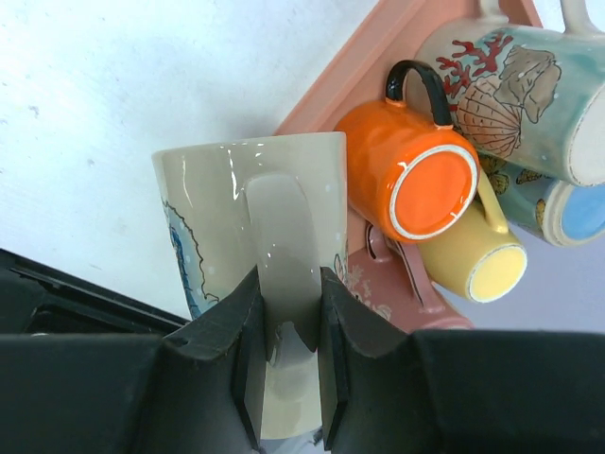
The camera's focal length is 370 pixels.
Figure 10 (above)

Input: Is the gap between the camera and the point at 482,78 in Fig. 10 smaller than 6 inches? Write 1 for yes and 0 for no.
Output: 0
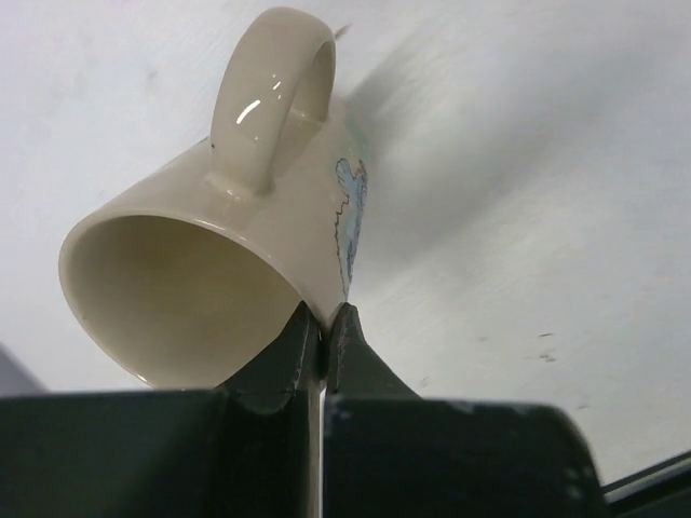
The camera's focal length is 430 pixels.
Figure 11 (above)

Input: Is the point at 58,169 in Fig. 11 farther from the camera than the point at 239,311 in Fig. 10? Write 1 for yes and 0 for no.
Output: 1
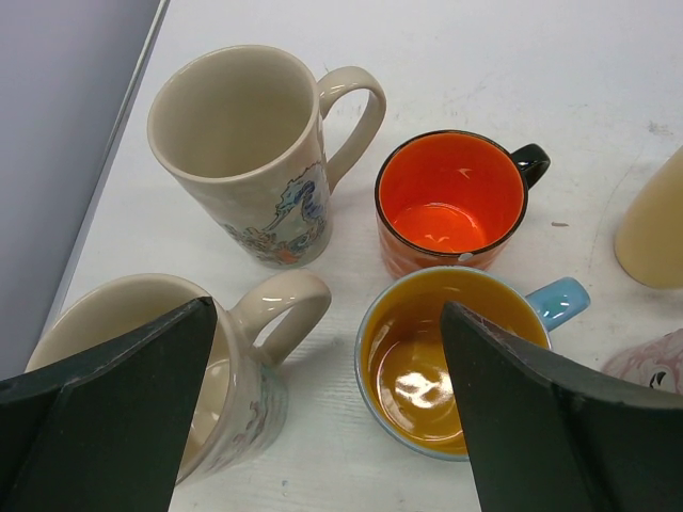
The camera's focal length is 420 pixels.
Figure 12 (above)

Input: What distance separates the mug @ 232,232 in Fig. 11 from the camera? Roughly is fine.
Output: 4 inches
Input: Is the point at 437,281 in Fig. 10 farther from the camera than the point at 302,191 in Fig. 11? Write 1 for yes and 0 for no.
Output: 1
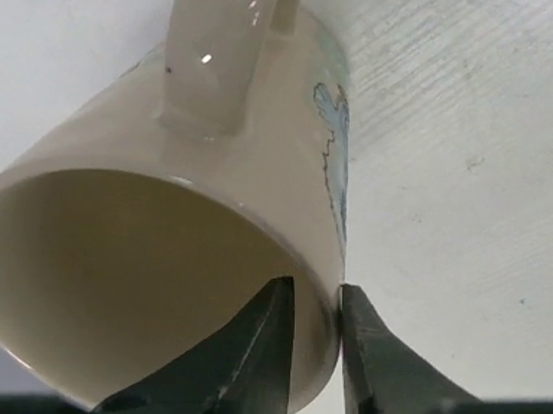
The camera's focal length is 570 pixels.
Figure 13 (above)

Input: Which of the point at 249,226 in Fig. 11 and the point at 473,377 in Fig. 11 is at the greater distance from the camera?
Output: the point at 473,377 in Fig. 11
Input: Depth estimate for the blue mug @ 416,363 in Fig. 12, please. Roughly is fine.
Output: 11 inches
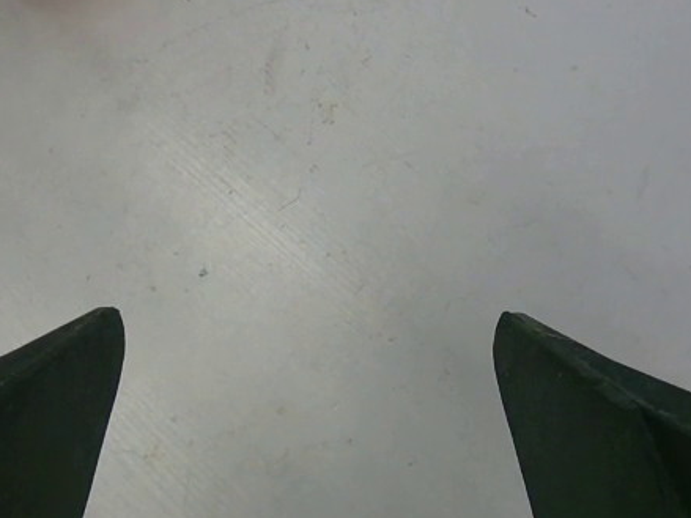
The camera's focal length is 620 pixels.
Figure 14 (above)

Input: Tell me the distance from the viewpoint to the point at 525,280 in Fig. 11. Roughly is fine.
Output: 10 inches
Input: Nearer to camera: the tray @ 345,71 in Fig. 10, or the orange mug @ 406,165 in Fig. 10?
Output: the orange mug
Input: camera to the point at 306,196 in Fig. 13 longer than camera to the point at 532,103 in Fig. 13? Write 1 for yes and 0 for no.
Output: 0
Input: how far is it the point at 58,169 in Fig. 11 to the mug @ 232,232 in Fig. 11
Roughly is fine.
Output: 11 inches
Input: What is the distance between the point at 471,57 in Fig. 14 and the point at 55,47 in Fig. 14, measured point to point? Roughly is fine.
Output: 11 inches
